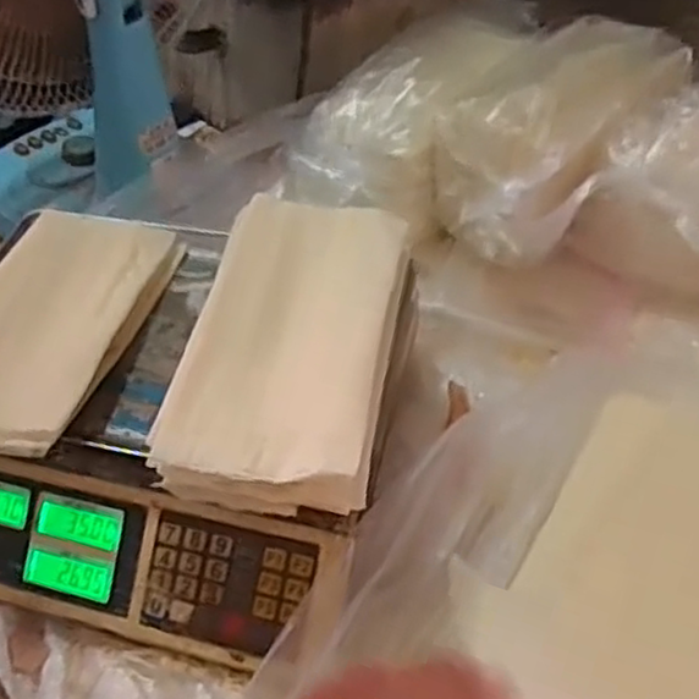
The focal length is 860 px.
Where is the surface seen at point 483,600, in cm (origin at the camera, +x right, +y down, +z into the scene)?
(7.0, 13.7, 47.9)

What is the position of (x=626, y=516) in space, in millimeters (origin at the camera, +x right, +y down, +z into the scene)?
(171, 107, 576)

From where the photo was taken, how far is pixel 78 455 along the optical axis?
0.563 meters

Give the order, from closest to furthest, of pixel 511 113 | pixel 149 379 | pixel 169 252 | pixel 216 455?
pixel 216 455, pixel 149 379, pixel 169 252, pixel 511 113

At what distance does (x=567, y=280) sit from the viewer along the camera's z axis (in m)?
0.837

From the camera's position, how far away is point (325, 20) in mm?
892

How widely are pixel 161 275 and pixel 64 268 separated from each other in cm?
7.6

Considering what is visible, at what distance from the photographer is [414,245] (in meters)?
0.844

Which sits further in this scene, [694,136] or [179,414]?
[694,136]

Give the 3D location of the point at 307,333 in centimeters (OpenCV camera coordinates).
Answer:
(-2.9, -1.0, 55.4)

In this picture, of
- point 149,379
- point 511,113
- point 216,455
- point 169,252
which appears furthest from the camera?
point 511,113

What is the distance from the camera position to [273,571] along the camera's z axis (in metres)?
0.537

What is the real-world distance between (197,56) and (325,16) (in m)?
0.217

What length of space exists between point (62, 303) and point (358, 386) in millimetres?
249

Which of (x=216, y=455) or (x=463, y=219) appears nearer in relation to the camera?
(x=216, y=455)

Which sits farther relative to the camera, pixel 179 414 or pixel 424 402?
pixel 424 402

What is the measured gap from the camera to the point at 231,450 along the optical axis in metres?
0.492

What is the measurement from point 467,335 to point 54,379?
14.42 inches

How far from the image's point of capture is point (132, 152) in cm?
79.9

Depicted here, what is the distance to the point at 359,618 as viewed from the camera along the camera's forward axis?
1.699ft

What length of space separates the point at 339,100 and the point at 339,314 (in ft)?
1.164

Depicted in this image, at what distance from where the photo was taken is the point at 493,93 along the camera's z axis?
0.785m

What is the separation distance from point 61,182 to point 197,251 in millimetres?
257
